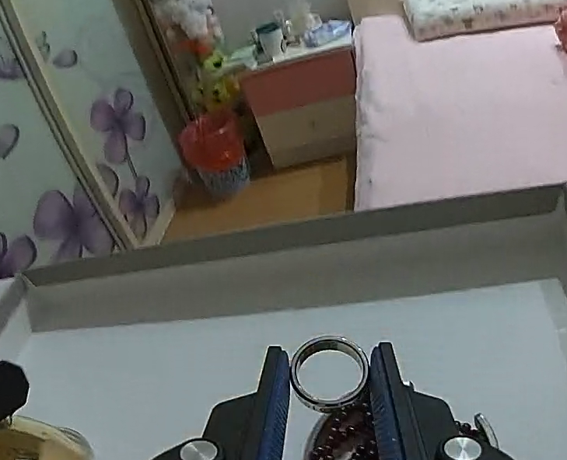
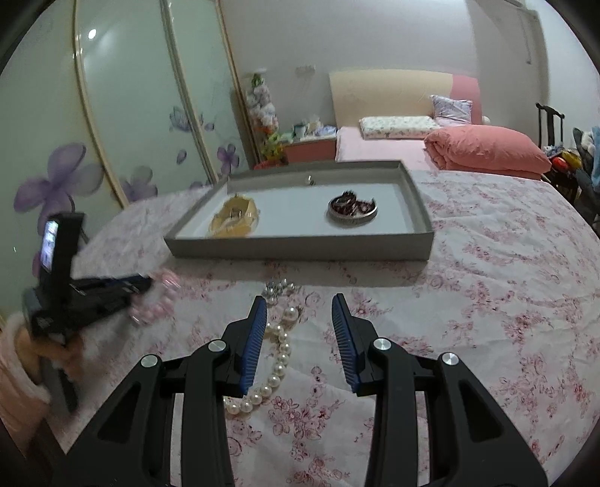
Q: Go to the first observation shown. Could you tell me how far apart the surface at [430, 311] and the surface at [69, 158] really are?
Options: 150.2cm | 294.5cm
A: 150.2cm
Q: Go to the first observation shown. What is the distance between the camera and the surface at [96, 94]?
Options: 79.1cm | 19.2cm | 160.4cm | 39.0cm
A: 160.4cm
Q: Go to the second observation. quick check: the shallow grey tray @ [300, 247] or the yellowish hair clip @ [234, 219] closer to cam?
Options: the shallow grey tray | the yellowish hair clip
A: the shallow grey tray
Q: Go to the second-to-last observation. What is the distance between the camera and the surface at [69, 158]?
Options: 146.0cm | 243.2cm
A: 146.0cm
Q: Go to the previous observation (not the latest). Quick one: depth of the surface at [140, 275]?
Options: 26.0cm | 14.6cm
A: 26.0cm
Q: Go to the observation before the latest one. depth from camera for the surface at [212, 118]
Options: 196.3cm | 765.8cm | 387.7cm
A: 196.3cm
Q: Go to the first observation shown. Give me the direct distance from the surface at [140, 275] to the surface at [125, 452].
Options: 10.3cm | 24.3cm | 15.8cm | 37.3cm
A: 10.3cm
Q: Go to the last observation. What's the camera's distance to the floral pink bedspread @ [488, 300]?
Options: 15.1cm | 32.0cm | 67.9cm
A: 15.1cm
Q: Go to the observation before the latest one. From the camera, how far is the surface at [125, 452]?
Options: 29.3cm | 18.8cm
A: 18.8cm
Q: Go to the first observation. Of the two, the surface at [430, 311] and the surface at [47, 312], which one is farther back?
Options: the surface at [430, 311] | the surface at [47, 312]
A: the surface at [47, 312]
